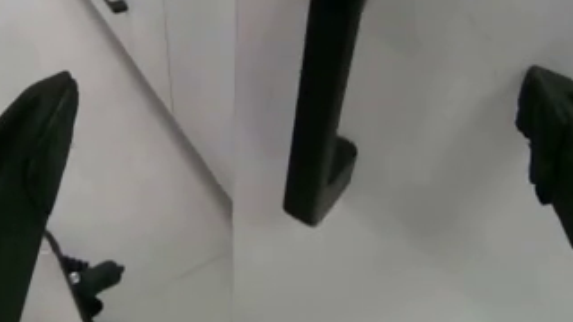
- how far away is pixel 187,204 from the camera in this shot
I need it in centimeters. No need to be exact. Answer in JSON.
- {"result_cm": 85}
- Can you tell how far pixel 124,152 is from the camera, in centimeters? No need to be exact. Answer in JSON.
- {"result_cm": 91}
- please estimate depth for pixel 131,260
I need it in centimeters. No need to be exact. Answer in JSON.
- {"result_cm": 81}
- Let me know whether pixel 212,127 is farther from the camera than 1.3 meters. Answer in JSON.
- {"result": false}
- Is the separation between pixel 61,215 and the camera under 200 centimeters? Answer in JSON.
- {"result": true}
